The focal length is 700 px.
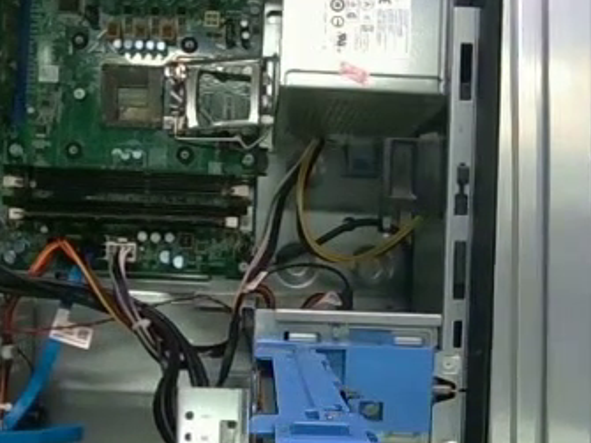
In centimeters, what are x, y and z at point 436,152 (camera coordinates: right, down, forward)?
(6.6, -3.2, 33.5)

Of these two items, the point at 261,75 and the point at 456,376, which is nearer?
the point at 456,376

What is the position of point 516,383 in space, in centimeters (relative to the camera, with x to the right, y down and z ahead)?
(15.5, 11.4, 49.6)

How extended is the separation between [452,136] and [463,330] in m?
0.09

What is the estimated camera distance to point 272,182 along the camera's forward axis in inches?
18.83

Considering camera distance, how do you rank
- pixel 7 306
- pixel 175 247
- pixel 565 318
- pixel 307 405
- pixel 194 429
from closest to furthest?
1. pixel 307 405
2. pixel 194 429
3. pixel 7 306
4. pixel 175 247
5. pixel 565 318

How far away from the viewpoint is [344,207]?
1.582ft

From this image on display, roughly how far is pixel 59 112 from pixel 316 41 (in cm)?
21.3

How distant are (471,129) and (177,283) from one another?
0.23 meters

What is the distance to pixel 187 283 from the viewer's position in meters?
0.47

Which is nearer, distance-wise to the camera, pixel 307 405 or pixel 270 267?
pixel 307 405

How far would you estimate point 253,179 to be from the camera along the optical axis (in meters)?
0.47

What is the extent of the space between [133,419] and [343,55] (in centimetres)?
28.7

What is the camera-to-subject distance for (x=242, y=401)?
32.0 centimetres

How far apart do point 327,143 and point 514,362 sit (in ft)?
0.67

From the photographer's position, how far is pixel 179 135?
1.532 feet

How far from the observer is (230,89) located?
0.47 m

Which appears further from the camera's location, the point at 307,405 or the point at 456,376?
the point at 456,376

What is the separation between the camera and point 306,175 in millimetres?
454

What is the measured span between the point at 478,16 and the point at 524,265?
0.740 feet

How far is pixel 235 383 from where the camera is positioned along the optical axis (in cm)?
39.0

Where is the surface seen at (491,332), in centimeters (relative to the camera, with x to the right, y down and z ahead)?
(8.8, 5.0, 31.9)

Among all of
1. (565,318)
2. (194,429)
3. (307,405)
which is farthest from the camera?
(565,318)
